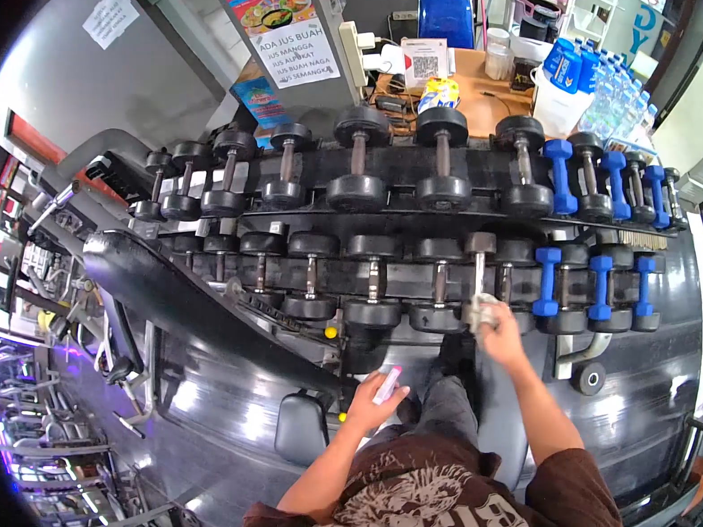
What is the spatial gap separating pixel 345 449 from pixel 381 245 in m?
0.570

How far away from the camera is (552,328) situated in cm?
67.7

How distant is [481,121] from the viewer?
0.774m

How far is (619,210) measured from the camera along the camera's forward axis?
48.2cm

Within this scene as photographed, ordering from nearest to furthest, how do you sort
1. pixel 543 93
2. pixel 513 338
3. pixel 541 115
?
1. pixel 513 338
2. pixel 543 93
3. pixel 541 115

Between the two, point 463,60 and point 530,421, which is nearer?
point 530,421

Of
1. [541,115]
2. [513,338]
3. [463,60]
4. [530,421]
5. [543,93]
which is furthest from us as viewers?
[463,60]

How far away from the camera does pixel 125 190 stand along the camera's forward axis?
4.730ft

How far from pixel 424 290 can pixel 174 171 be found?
1.101m

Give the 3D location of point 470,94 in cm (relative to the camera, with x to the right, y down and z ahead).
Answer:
(42.4, -63.1, 81.1)

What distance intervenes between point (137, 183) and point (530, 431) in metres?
2.262

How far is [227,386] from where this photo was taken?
155.1 centimetres

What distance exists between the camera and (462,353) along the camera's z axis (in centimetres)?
119.1

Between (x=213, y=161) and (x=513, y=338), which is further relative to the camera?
(x=213, y=161)

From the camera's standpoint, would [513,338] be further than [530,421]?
Yes

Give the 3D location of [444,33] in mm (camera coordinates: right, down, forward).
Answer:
(710, -1911, 1592)

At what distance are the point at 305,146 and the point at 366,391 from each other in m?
0.676

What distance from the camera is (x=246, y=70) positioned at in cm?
99.1

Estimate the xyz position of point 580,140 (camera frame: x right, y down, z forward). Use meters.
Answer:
(0.591, -0.330, 0.482)

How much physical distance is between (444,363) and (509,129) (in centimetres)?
110.3

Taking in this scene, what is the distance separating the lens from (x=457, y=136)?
637 mm

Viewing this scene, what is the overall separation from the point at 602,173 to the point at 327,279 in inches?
42.05

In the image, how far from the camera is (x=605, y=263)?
0.556 metres
